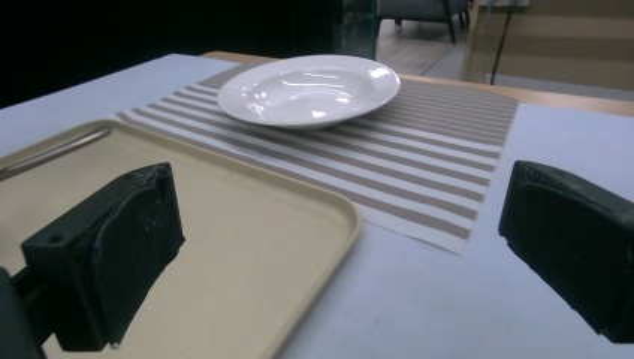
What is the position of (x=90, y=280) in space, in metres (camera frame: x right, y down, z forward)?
(-0.039, 0.018, 0.056)

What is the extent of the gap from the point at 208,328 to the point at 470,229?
0.601ft

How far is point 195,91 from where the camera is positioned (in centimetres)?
48.9

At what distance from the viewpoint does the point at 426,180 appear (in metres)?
0.279

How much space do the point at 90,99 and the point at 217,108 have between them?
227 mm

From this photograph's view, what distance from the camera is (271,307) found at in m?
0.190

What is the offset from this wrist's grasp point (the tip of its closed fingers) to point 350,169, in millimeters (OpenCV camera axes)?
(23, -15, 188)

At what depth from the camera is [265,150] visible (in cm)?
33.8

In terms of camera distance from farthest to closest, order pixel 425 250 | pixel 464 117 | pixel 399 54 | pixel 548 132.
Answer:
pixel 399 54 → pixel 464 117 → pixel 548 132 → pixel 425 250

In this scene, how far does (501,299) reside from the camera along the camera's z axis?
18.6 centimetres

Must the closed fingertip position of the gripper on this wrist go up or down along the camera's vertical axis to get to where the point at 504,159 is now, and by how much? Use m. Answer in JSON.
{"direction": "up", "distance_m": 0.025}

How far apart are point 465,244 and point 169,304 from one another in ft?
0.639

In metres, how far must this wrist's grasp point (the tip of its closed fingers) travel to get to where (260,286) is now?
0.116

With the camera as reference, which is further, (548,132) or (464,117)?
(464,117)

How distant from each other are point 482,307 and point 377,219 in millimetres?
90

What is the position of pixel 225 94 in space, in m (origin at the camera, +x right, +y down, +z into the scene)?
(-0.108, -0.099, 0.382)

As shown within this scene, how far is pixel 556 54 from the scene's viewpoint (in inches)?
49.36

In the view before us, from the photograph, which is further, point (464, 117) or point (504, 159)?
point (464, 117)

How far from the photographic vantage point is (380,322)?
0.181 m

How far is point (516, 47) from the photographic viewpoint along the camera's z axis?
130.6 centimetres

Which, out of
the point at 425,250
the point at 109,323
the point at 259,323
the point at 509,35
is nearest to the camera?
the point at 109,323

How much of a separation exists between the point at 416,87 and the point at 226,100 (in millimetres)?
255

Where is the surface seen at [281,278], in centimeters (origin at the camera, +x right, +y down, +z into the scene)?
(-2.2, 6.3, 20.5)

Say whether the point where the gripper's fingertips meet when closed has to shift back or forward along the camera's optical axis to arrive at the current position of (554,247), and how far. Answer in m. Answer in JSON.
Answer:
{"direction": "back", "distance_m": 0.043}

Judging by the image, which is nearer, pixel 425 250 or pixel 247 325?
pixel 247 325

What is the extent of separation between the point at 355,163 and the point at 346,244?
0.373 feet

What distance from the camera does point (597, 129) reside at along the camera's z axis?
324 mm
